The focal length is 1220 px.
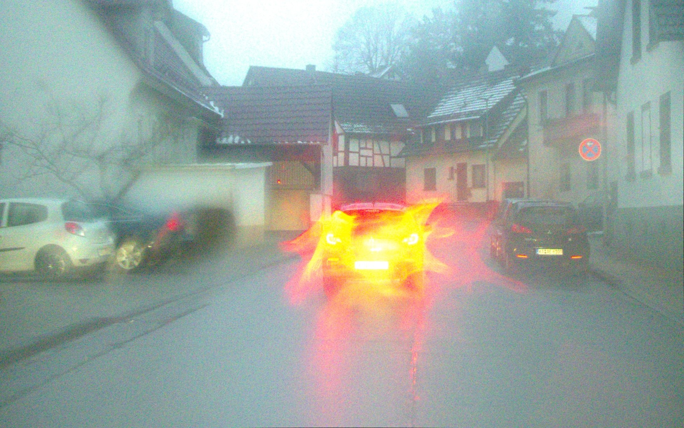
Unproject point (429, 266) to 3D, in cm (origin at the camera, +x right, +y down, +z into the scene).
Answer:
(138, 87, 1883)

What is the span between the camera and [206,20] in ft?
170

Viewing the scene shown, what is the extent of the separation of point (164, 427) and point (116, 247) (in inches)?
537

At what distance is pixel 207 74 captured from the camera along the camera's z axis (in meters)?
50.8

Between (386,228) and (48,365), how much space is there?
8317mm

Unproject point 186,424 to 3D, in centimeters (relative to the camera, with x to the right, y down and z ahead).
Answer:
(-103, 144, 821)

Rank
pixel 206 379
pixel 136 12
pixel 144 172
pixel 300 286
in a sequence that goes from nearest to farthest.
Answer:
1. pixel 206 379
2. pixel 300 286
3. pixel 144 172
4. pixel 136 12

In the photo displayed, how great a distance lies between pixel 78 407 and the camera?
8.87 metres

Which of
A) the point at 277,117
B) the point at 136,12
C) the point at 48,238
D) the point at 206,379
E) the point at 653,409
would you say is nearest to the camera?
the point at 653,409

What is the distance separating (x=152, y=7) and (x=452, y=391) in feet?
90.8

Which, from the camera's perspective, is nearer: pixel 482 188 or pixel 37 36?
pixel 37 36

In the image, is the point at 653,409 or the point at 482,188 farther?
the point at 482,188

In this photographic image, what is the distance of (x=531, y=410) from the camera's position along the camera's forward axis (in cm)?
891

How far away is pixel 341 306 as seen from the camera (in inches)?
733

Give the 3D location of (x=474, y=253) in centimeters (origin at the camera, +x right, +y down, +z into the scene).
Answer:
(205, 67, 1857)

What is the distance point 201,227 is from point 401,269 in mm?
6912

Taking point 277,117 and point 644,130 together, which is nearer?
point 644,130

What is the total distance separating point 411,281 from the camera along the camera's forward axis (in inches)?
753

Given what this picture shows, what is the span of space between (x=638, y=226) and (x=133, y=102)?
46.0 feet

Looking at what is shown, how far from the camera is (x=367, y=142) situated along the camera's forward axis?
79872mm

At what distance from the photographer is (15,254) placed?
68.8 ft

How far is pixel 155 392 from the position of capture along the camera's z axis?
9339 millimetres

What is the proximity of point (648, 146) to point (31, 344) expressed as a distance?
24048mm
